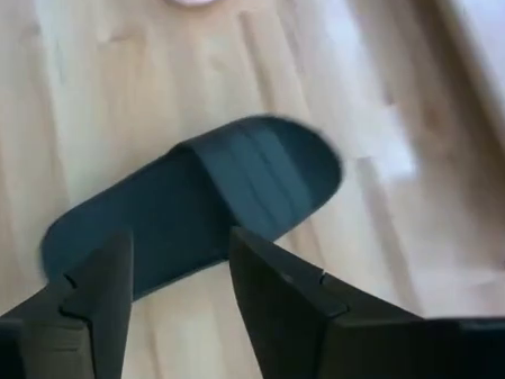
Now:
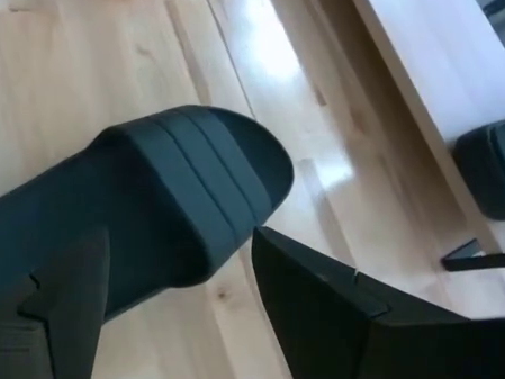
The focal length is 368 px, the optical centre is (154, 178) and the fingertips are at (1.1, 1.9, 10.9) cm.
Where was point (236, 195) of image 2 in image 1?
[279, 196]
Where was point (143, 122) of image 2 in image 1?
[206, 136]
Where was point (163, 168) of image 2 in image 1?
[219, 175]
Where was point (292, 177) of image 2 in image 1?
[342, 177]
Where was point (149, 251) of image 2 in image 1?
[207, 234]
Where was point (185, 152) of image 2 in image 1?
[237, 161]
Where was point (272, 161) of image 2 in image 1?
[321, 164]
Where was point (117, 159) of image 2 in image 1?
[186, 165]
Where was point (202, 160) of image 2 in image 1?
[251, 167]
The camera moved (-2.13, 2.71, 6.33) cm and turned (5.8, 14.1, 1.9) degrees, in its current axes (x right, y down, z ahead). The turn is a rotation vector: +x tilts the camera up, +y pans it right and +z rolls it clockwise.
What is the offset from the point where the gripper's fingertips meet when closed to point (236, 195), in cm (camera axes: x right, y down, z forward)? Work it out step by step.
In image 1: (279, 196)
Lens distortion: small
Corrected for the turn = (279, 196) rotated by (-5.8, -14.1, -1.9) degrees = (186, 229)
Parallax in x = 186 - 236 = -50 px
Pixels from centre = 186 - 154 = 32 px
Depth = (focal length · move right - pixels from centre · move ahead) / parallax = (368 · (-2.13) - 32 · 6.33) / (-50) = (-783.84 - 202.56) / (-50) = -986.4 / (-50) = 19.7 cm
Right of the camera = (x - centre x) · depth / focal length = (236 - 154) · 19.7 / 368 = 4.4 cm
Down from the camera = (y - centre y) · depth / focal length = (195 - 178) · 19.7 / 368 = 0.9 cm
From the fingertips = (right, down, depth) - fingertips = (4.4, 0.9, 19.7) - (1.1, 1.9, 10.9) = (3.3, -1.0, 8.8) cm
Would the fingertips close on that exact spot? no
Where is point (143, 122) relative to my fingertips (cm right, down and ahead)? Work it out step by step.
In image 1: (206, 136)
Lens distortion: small
Corrected for the turn = (206, 136) rotated by (-5.8, -14.1, -1.9) degrees = (114, 174)
Parallax in y = 174 - 122 = 52 px
Pixels from centre = 174 - 178 = -4 px
Depth = (focal length · move down - pixels from centre · move ahead) / parallax = (368 · 2.71 - (-4) · 6.33) / 52 = (997.28 - (-25.32)) / 52 = 1022.6 / 52 = 19.7 cm
Right of the camera = (x - centre x) · depth / focal length = (143 - 154) · 19.7 / 368 = -0.6 cm
Down from the camera = (y - centre y) · depth / focal length = (122 - 178) · 19.7 / 368 = -3.0 cm
From the fingertips = (right, down, depth) - fingertips = (-0.6, -3.0, 19.7) - (1.1, 1.9, 10.9) = (-1.7, -4.9, 8.8) cm
Would the fingertips close on that exact spot? no
